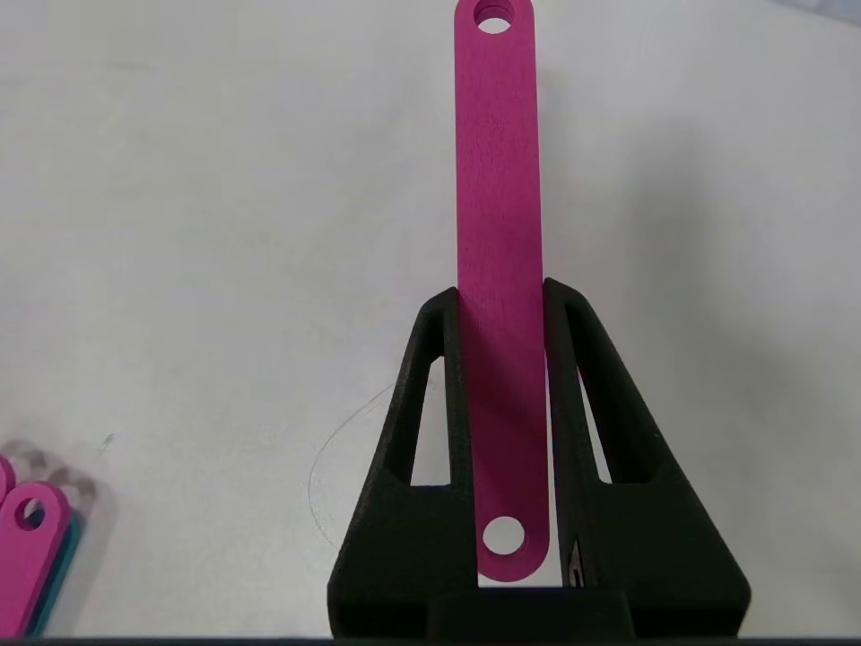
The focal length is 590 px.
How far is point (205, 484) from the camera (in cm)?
18.2
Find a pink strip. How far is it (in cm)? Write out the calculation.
Pixel: (500, 225)
Opposite edges: (458, 291), (542, 289)
Apparent size = sqrt((542 - 458)^2 + (291 - 289)^2) = 84 px
Physical size ≈ 1.8 cm
Depth = focal length * physical size / apparent size = 590 * 1.8 / 84 = 12.6 cm
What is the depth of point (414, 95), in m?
0.200
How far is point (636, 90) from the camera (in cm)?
19.4
